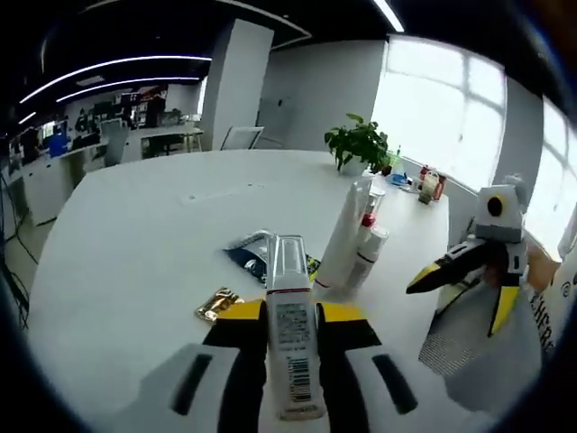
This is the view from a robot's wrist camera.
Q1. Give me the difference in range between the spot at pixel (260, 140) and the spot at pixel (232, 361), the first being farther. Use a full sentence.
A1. Along the optical axis, the spot at pixel (260, 140) is offset behind the spot at pixel (232, 361) by 355.3 cm.

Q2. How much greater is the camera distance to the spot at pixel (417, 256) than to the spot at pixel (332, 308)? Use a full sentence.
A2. Seen from the camera, the spot at pixel (417, 256) lies further off than the spot at pixel (332, 308) by about 31.9 cm.

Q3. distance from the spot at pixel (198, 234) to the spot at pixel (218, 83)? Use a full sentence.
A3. From the spot at pixel (198, 234) to the spot at pixel (218, 83) it is 272.4 cm.

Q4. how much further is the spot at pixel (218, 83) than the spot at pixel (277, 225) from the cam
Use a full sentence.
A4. Seen from the camera, the spot at pixel (218, 83) lies further off than the spot at pixel (277, 225) by about 164.7 cm.

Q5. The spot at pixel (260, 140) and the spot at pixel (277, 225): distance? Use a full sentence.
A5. The spot at pixel (277, 225) lies at a distance from the spot at pixel (260, 140) of about 359.2 cm.

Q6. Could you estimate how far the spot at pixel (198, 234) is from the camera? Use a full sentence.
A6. The image puts the spot at pixel (198, 234) at a depth of 34.6 cm.

